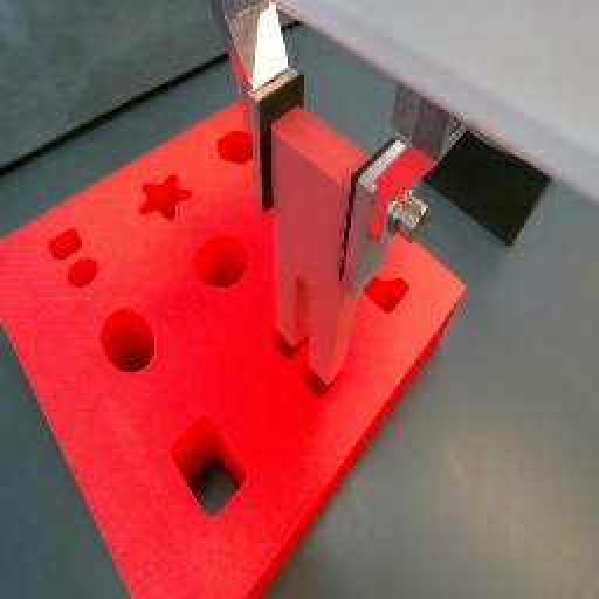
- What's the distance from my viewpoint to the surface at (560, 455)? Answer in a sentence.
- From the look of it, the surface at (560, 455) is 24.5 cm from the camera.
- Checking: how far is the surface at (525, 405) from my camera right now? Answer in a sentence.
- Along the camera's viewing axis, the surface at (525, 405) is 26.0 cm out.
- Please report the distance between the lens and the surface at (569, 443). Answer in a sentence.
- The depth of the surface at (569, 443) is 24.9 cm.
- checking depth order, the surface at (155, 366) or the surface at (122, 19) nearer the camera? Answer in a sentence.
- Depth-wise, of the surface at (155, 366) and the surface at (122, 19), the nearer is the surface at (155, 366).
- How long would a straight line from the surface at (122, 19) to the surface at (38, 202) be? Answer in a sentence.
- The estimated distance from the surface at (38, 202) to the surface at (122, 19) is 17.7 cm.
- Next: the surface at (38, 202) or the surface at (270, 40), which is closer to the camera? Answer in a sentence.
- In the depth comparison of the surface at (38, 202) and the surface at (270, 40), the closer one is the surface at (270, 40).
- Based on this photo, what's the distance between the surface at (155, 366) and the surface at (569, 443)? Answer in a sentence.
- Going straight from the surface at (155, 366) to the surface at (569, 443) covers 27.4 cm.
